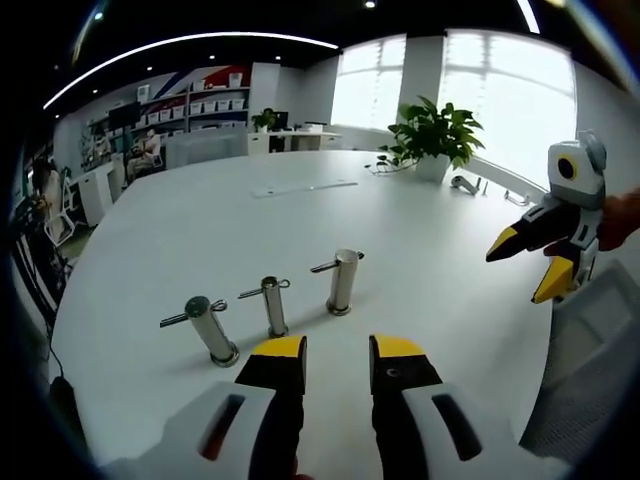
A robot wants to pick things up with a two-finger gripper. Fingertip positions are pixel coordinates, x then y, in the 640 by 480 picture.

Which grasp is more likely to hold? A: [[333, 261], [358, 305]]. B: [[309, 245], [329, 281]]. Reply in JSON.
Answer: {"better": "A", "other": "finger_hits_object"}

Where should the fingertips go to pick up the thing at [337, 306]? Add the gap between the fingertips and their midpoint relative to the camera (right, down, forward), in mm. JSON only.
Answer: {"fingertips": [[299, 280], [366, 287]], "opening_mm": 60, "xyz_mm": [-1, 36, 187]}

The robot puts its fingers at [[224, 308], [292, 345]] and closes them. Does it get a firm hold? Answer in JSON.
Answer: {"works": false, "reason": "blocked"}

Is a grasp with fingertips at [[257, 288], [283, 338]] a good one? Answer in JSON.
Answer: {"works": true}

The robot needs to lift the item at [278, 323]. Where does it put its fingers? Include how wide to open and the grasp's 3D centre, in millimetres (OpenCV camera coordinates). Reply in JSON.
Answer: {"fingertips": [[237, 300], [306, 320]], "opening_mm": 60, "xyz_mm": [-51, 53, 155]}

